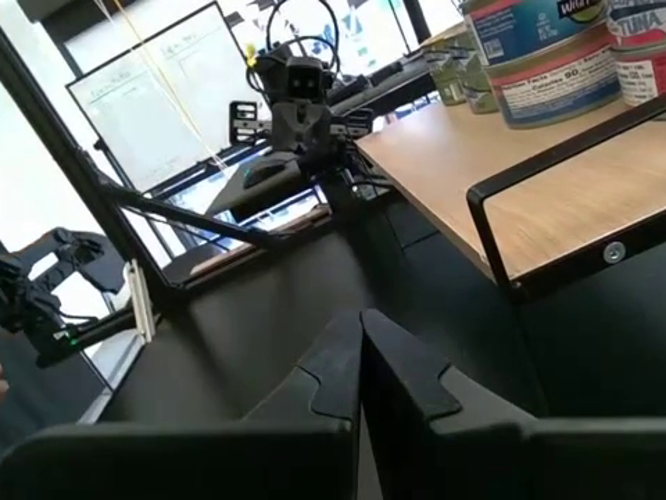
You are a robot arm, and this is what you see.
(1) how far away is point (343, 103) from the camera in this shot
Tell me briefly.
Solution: The distance between the lens and point (343, 103) is 108.0 centimetres.
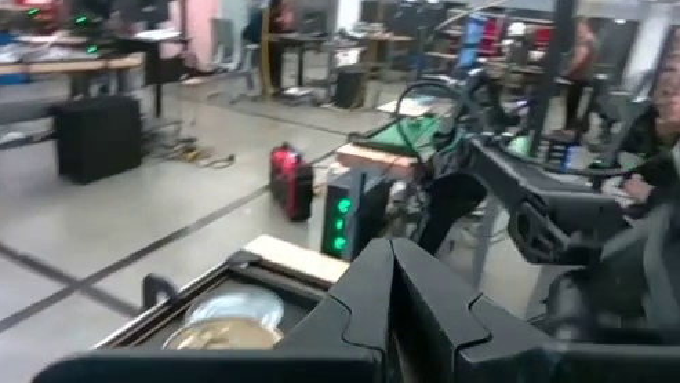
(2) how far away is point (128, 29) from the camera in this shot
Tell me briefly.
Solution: The distance between the lens and point (128, 29) is 389.1 centimetres.
